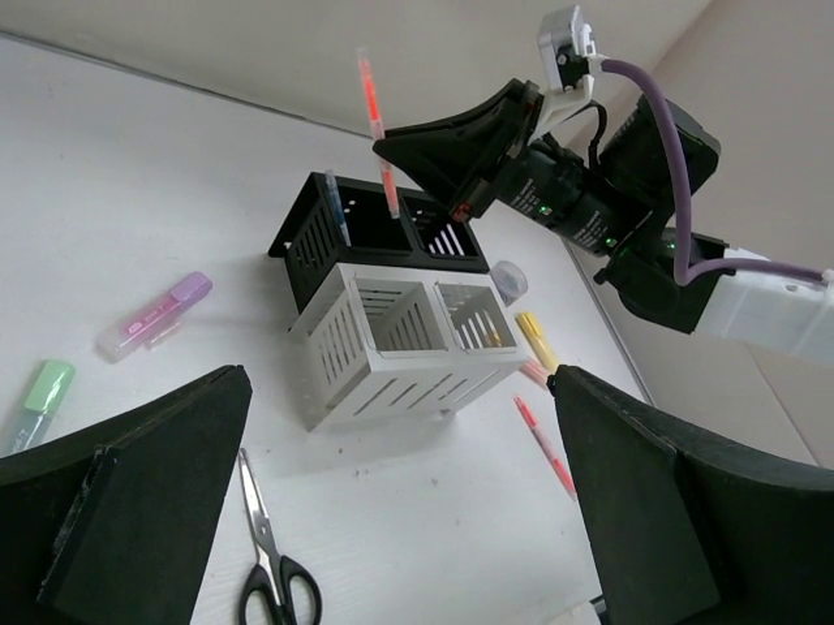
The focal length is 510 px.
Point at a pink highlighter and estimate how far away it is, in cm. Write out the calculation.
Position in the image: (146, 326)
Opposite edges: (104, 353), (210, 283)
Size in the image = sqrt((210 - 104)^2 + (353 - 283)^2) = 127 px
True size ≈ 11.4 cm
Depth = focal length * true size / size in the image = 510 * 11.4 / 127 = 45.8 cm
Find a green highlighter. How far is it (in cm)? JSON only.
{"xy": [56, 374], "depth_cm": 38.0}
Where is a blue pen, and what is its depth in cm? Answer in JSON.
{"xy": [329, 175], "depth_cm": 48.0}
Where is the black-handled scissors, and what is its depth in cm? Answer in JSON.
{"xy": [274, 572], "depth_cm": 39.9}
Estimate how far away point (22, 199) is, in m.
0.453
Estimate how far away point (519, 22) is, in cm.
73.0
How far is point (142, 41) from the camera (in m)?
0.607
